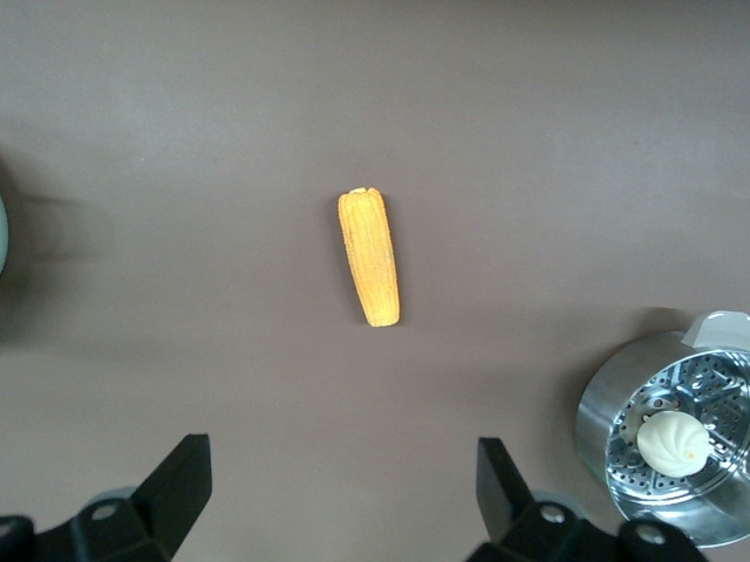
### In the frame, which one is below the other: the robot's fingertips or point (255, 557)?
point (255, 557)

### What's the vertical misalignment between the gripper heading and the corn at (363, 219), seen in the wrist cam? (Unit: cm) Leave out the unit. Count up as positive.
8.9

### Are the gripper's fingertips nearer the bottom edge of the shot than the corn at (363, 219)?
yes

